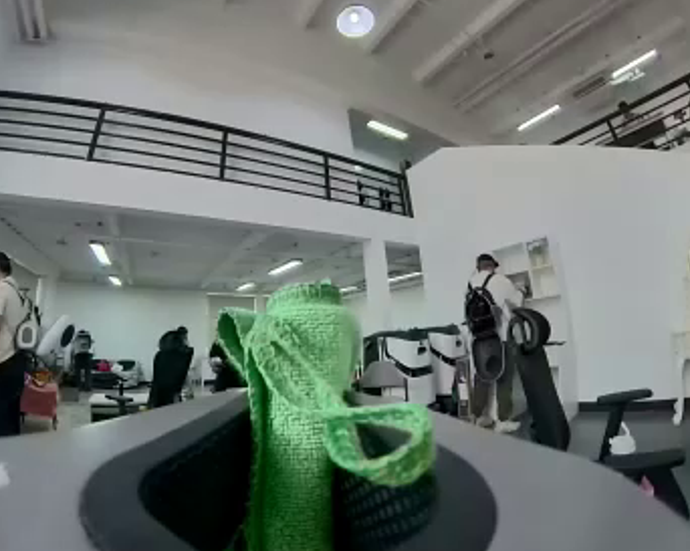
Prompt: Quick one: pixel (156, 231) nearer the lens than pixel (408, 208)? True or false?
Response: true

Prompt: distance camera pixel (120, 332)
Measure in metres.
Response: 6.13 m or so.

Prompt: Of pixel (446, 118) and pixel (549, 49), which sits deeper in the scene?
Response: Probably pixel (446, 118).

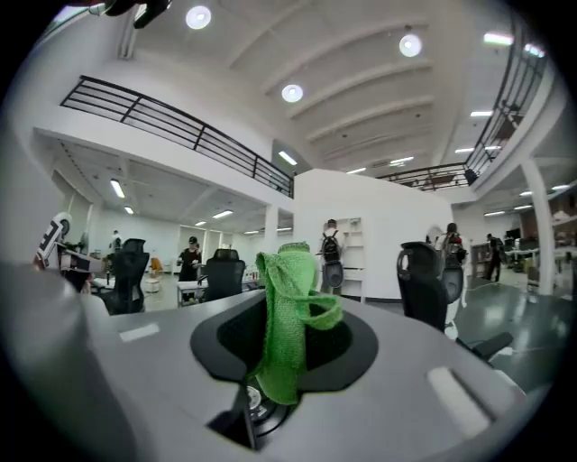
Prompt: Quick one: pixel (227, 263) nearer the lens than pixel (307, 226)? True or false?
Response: true

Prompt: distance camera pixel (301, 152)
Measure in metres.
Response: 5.24 m or so.

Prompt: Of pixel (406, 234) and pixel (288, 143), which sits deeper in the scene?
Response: Probably pixel (288, 143).

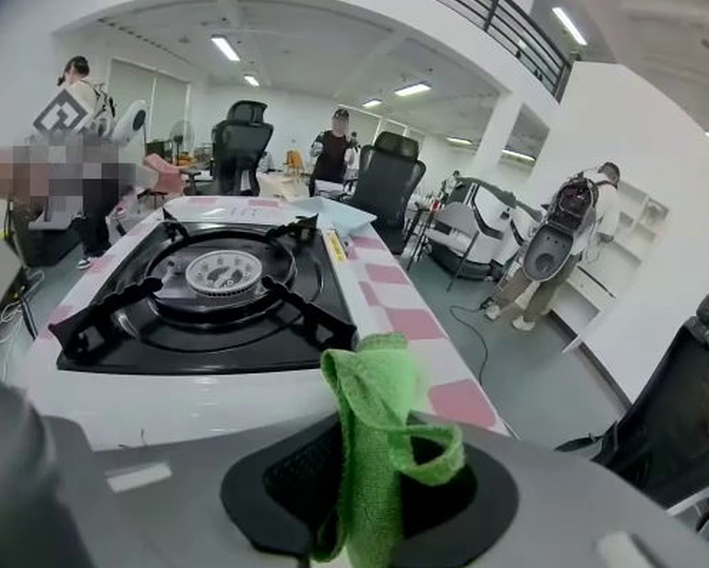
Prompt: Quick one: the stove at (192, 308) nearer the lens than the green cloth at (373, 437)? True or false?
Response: false

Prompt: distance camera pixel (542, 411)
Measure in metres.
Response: 1.01 m or so.

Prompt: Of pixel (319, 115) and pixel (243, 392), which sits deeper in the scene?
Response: Probably pixel (319, 115).

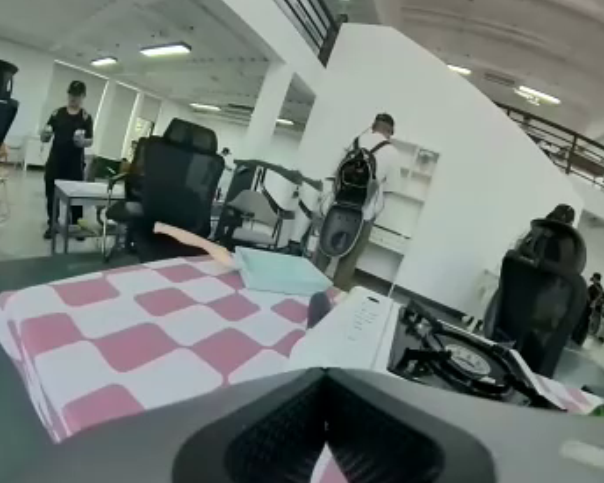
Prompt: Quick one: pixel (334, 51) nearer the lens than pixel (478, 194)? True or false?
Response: false

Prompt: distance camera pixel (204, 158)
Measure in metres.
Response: 1.60 m or so.

